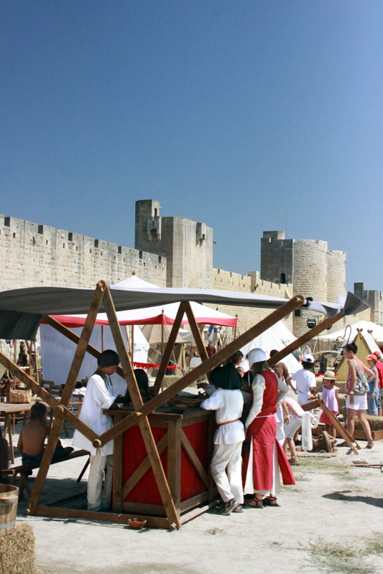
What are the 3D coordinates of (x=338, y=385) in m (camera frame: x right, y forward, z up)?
(3.71, 14.61, -2.49)

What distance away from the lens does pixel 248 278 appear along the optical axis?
34.4m

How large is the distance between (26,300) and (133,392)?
1.34 meters

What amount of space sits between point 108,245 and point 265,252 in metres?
21.5

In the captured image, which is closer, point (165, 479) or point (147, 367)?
point (165, 479)

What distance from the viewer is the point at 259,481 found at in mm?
4984

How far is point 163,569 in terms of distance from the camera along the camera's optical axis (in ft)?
11.6

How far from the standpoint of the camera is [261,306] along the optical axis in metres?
5.39

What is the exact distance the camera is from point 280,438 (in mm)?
5902

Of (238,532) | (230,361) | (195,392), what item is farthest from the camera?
(195,392)

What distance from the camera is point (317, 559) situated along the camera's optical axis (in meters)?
3.80

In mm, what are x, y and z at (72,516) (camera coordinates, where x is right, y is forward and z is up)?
(-932, 4527, -1799)

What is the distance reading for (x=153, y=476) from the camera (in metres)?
4.53

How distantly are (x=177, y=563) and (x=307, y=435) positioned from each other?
3.98 metres

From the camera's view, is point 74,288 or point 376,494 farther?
point 376,494

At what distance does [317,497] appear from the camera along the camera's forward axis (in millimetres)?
5418

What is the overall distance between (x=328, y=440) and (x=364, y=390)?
2.91 ft

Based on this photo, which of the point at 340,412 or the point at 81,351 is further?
the point at 340,412

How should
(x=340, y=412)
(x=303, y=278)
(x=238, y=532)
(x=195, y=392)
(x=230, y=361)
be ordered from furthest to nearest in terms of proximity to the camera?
1. (x=303, y=278)
2. (x=195, y=392)
3. (x=340, y=412)
4. (x=230, y=361)
5. (x=238, y=532)

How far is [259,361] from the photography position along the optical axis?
510 centimetres

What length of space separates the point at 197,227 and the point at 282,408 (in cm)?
2049

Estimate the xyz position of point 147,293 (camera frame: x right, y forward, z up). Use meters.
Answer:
(-0.35, 4.64, -0.05)

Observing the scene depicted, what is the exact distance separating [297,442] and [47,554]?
17.1 feet
